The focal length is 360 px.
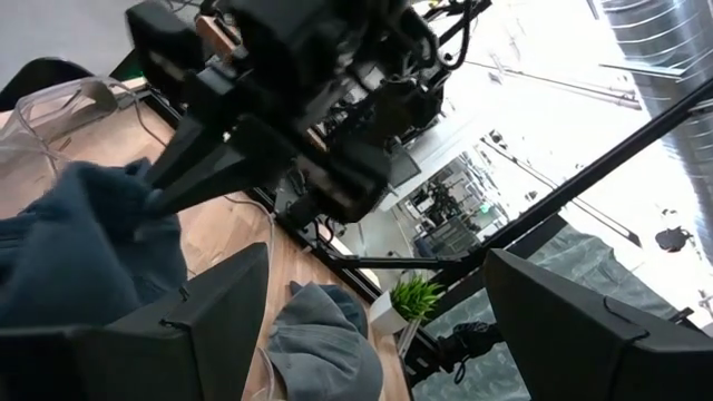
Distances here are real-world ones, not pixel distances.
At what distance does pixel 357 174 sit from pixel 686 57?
3.101 metres

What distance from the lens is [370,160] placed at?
0.222m

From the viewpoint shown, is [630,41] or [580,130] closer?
[630,41]

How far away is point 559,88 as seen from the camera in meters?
3.831

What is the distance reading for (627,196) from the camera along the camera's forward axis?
3511 mm

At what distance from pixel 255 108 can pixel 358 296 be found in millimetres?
709

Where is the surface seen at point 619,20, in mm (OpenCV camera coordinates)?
(1775, -1244, 2426)

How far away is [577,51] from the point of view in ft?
11.048

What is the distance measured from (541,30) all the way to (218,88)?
428.5 centimetres

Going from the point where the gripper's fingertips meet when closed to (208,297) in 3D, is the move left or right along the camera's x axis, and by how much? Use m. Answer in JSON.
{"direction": "left", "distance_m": 0.039}

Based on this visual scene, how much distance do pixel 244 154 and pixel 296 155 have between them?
0.031m

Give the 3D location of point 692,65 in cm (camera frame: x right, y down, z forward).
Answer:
(214.9, -89.2, 230.4)

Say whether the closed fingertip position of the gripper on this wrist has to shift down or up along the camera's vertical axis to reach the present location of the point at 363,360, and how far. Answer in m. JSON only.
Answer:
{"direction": "down", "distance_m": 0.210}

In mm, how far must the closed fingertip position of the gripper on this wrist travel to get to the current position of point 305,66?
134

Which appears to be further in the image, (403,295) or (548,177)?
(548,177)

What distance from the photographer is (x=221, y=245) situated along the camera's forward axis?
0.551m

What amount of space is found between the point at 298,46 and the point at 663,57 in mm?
3151

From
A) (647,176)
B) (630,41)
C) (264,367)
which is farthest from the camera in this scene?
(647,176)

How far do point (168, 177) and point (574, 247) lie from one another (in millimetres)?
2928

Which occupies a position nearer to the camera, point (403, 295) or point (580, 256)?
point (403, 295)

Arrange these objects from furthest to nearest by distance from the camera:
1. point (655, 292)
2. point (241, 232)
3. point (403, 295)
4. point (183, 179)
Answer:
point (655, 292) > point (403, 295) > point (241, 232) > point (183, 179)

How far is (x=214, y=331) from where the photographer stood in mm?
67

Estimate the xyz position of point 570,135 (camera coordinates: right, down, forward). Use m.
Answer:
(2.364, -0.761, 3.993)

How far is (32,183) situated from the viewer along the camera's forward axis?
1.164 ft

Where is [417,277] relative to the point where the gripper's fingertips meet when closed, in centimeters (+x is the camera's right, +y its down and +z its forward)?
(12.6, 15.4, 73.2)

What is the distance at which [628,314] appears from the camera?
68 millimetres

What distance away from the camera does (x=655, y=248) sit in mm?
3429
